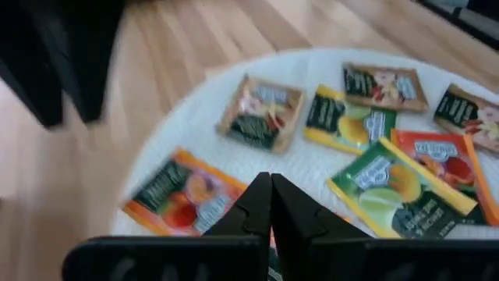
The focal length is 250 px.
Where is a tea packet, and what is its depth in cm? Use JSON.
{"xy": [380, 87], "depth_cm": 25.1}
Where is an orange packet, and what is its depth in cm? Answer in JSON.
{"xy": [442, 151], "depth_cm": 20.7}
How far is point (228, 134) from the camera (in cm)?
22.1
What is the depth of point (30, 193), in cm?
19.9
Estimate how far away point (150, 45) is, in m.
0.31
